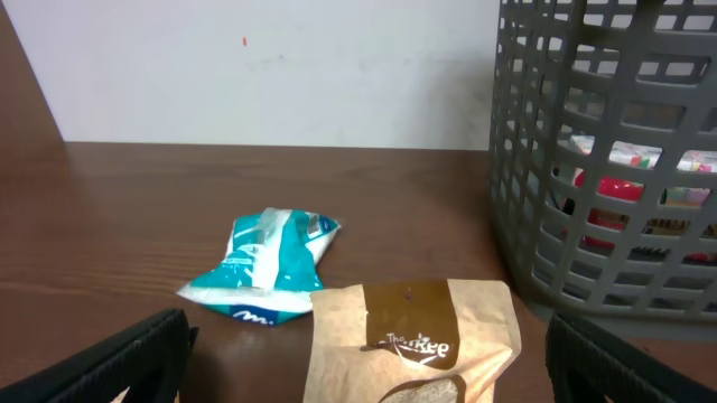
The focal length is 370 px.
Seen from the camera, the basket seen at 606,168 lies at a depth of 0.204 m.
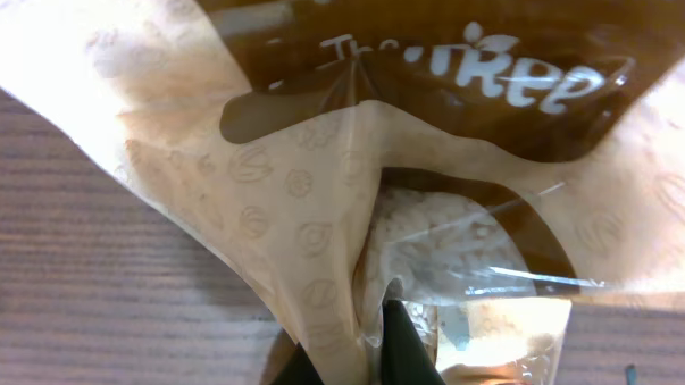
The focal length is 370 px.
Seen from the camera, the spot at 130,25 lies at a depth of 0.080 m.
